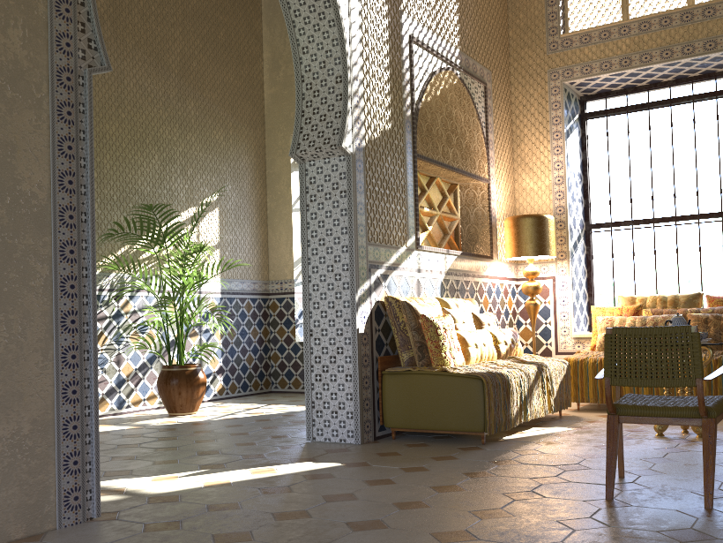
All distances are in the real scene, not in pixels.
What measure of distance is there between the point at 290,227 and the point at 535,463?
9067 mm

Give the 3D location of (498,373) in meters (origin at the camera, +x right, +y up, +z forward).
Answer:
(1.45, -1.09, 8.26)

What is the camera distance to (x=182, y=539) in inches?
185

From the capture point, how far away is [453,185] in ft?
37.3

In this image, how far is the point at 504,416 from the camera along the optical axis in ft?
26.9

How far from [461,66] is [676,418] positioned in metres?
6.98

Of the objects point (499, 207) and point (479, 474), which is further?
point (499, 207)

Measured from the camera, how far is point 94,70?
5518 mm

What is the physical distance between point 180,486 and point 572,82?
9.09 m

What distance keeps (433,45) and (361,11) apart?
1831 mm

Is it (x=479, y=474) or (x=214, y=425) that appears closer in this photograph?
(x=479, y=474)

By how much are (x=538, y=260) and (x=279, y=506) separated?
7961 millimetres

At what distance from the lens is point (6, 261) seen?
4869mm

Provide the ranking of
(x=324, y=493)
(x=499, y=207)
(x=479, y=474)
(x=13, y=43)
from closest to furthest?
(x=13, y=43) < (x=324, y=493) < (x=479, y=474) < (x=499, y=207)

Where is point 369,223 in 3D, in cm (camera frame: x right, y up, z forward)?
(9, 53, 872)

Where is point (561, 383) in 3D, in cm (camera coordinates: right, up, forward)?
(254, -143, 992)

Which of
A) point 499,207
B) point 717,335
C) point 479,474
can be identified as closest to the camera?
point 479,474

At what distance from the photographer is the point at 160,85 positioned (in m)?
13.1

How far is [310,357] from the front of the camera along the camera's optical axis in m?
8.59

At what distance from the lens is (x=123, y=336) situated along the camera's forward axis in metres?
12.1

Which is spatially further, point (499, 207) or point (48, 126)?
point (499, 207)

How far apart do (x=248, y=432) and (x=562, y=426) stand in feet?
12.4

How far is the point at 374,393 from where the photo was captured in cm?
857
